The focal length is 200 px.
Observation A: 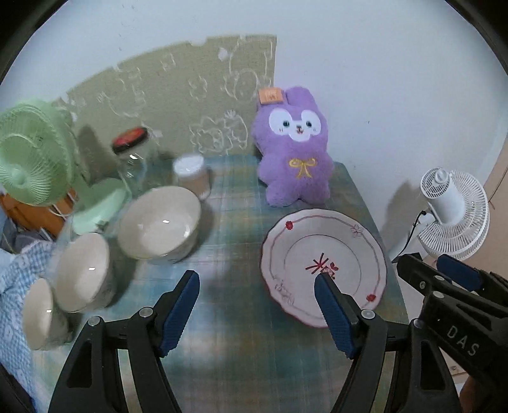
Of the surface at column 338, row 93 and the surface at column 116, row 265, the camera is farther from the surface at column 338, row 93.
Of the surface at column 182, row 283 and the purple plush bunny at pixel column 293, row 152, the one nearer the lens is the surface at column 182, row 283.
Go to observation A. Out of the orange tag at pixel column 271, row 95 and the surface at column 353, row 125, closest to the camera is the orange tag at pixel column 271, row 95.
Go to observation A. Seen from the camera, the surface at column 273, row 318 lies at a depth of 8.6 in.
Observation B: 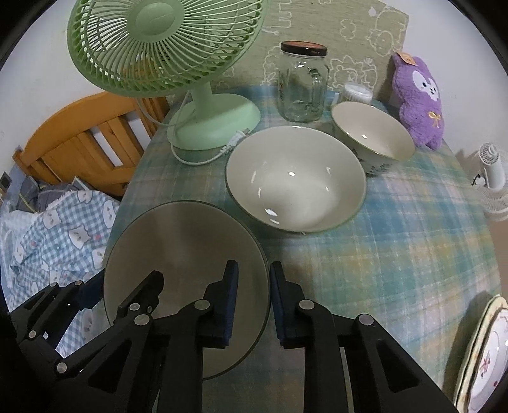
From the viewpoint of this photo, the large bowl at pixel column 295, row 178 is 8.2 in away.
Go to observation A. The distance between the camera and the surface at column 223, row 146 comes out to 16.0 in.
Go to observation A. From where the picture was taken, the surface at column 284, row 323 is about 8.4 in away.
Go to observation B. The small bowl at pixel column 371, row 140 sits 9.3 in from the camera.
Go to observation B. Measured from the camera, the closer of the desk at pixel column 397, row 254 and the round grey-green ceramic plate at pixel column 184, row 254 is the round grey-green ceramic plate.
